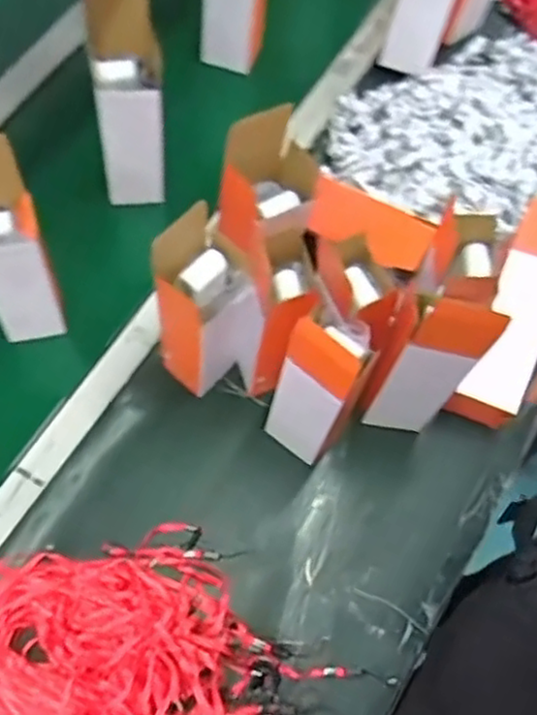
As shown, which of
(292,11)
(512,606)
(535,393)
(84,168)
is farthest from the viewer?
(292,11)

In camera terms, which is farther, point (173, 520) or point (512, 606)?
point (173, 520)

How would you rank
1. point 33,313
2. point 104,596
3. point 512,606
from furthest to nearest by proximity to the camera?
point 33,313, point 104,596, point 512,606

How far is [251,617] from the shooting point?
657mm

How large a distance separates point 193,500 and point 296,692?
21.4 centimetres

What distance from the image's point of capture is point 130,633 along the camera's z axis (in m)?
0.62

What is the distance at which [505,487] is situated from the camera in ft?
2.45

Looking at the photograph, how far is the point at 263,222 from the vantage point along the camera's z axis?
658 millimetres

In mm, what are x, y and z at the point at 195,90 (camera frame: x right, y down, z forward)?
(-106, -367, 1004)

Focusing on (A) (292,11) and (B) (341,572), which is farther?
(A) (292,11)

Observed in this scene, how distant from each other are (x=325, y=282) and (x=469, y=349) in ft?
0.44

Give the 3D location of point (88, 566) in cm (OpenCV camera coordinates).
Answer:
(-17.9, 20.8, 65.5)

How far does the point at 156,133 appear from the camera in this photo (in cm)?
77.4

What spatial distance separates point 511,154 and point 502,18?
1.007ft

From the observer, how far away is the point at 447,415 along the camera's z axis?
30.87 inches

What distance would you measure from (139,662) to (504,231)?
0.62m

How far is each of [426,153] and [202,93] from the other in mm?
339

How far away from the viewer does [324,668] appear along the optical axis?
0.64m

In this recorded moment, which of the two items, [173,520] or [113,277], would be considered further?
[113,277]

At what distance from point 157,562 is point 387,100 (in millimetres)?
654

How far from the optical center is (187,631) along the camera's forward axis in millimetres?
625

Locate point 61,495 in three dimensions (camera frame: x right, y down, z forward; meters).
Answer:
(-0.219, 0.146, 0.699)

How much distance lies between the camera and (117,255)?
86.1cm
